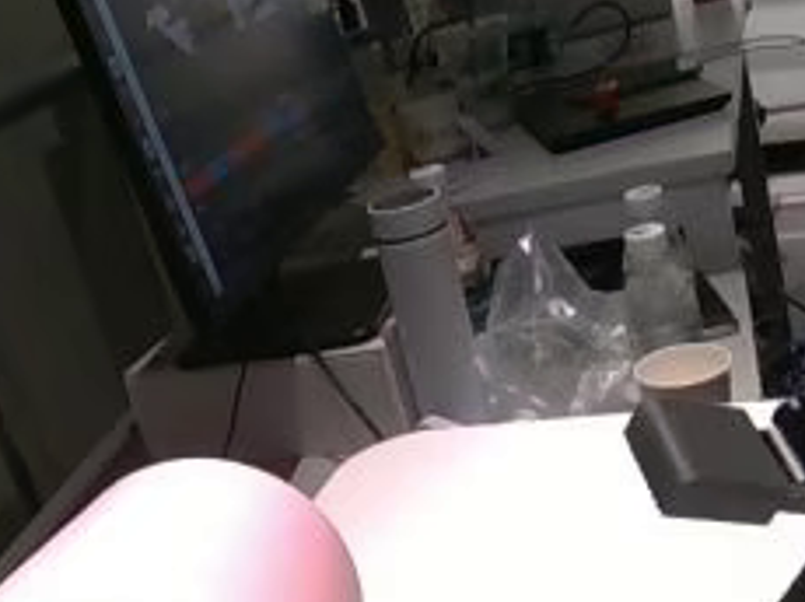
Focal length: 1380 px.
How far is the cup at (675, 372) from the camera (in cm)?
104.2
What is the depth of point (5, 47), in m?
1.62
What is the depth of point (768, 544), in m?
0.61
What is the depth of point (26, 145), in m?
1.62
